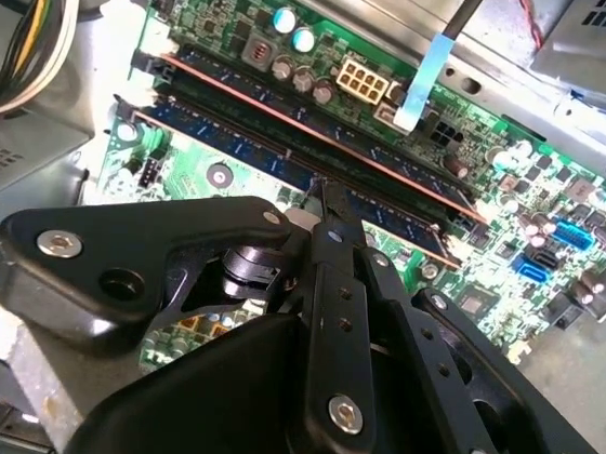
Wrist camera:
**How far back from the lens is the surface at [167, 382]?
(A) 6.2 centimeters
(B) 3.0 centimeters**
(A) 6.2 centimeters

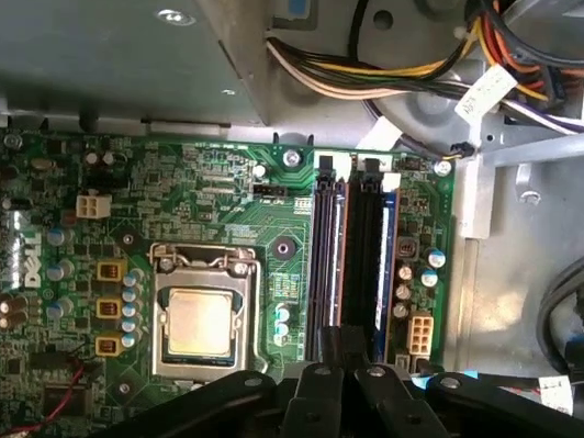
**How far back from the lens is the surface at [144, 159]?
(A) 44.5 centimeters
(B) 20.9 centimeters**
(B) 20.9 centimeters

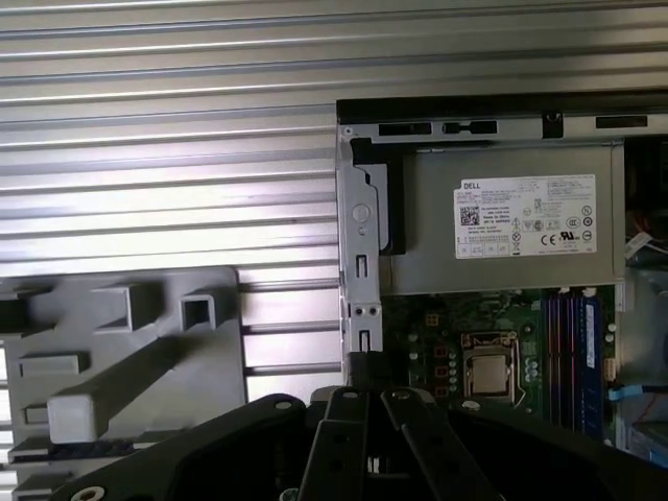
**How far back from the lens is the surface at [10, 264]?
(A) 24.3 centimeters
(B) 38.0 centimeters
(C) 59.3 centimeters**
(B) 38.0 centimeters

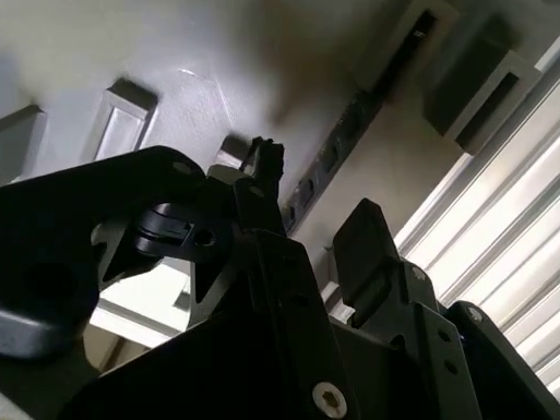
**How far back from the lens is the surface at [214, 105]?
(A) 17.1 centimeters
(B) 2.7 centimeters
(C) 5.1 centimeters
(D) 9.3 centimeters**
(A) 17.1 centimeters

